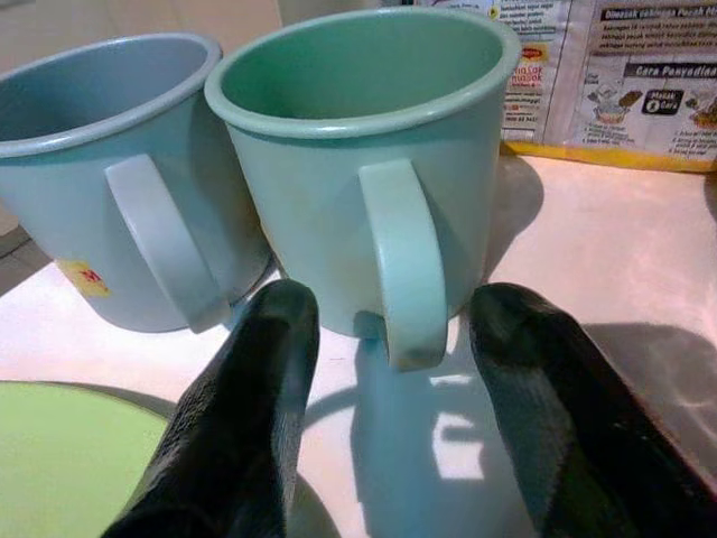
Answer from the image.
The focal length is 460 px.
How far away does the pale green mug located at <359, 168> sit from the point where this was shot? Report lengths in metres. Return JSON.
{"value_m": 0.098}

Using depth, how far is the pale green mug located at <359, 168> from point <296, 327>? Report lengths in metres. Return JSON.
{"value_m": 0.036}

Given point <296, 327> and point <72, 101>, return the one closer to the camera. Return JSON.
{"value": "point <296, 327>"}

